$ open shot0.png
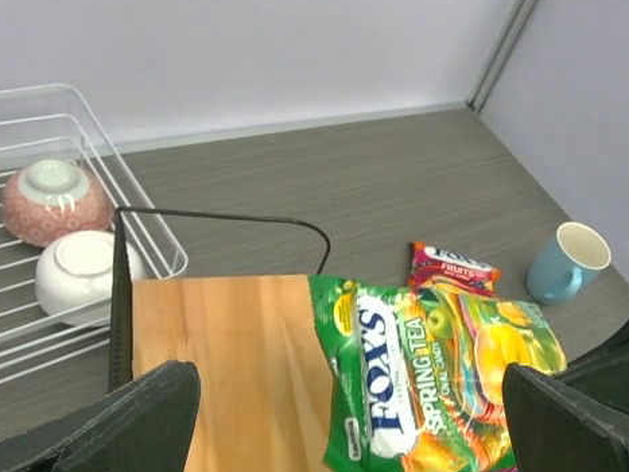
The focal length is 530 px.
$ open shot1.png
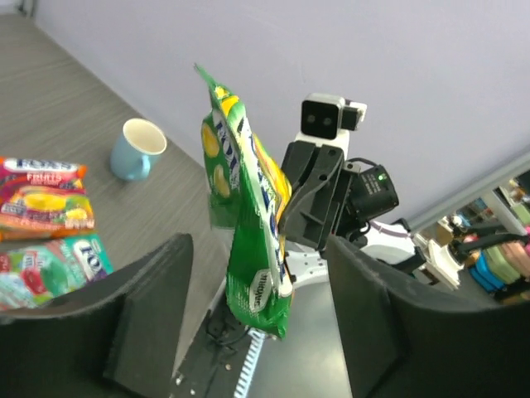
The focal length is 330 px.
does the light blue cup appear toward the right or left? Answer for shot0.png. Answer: Right
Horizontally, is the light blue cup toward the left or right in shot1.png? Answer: Left
